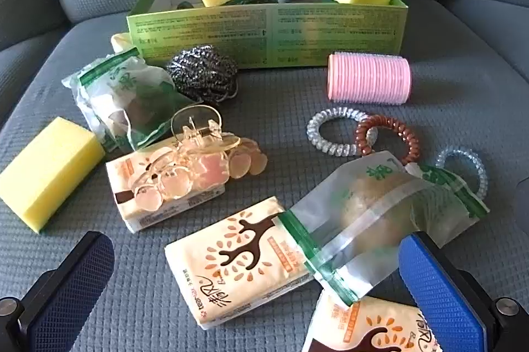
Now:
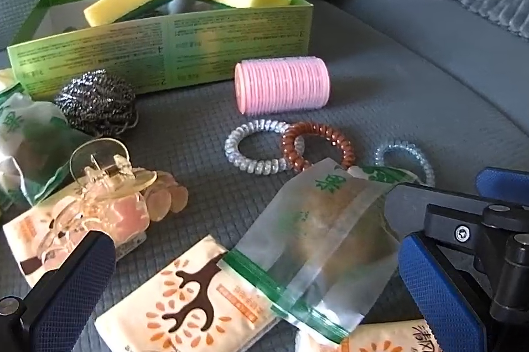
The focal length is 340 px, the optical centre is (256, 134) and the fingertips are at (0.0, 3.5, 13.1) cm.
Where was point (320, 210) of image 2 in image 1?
[364, 193]
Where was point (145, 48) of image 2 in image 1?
[250, 30]
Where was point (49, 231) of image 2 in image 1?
[145, 172]
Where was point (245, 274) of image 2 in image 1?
[292, 232]
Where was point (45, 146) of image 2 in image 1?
[152, 104]
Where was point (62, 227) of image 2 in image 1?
[156, 171]
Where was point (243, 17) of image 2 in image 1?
[341, 12]
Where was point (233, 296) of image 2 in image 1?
[279, 248]
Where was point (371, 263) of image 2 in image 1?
[394, 246]
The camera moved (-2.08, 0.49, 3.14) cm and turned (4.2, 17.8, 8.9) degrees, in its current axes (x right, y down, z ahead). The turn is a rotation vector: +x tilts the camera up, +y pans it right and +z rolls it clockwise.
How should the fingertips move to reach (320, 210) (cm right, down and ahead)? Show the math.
Same point in image 1: (364, 193)
Lens distortion: too large to triangulate
Depth by eye: about 14.3 cm
Right of the camera = (x - centre x) * depth / focal length = (320 - 256) * 14.3 / 340 = 2.7 cm
Down from the camera = (y - centre y) * depth / focal length = (210 - 134) * 14.3 / 340 = 3.2 cm
From the fingertips = (right, down, depth) - fingertips = (2.7, 3.2, 14.3) - (0.0, 3.5, 13.1) = (2.7, -0.3, 1.2) cm
Would the fingertips close on that exact spot? maybe
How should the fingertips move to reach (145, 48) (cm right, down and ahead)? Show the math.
Same point in image 1: (250, 30)
Lens distortion: too large to triangulate
Depth by eye: about 26.0 cm
Right of the camera: about -9.1 cm
Down from the camera: about -7.0 cm
From the fingertips = (right, down, depth) - fingertips = (-9.1, -7.0, 26.0) - (0.0, 3.5, 13.1) = (-9.1, -10.5, 12.9) cm
Would the fingertips close on that exact spot? no
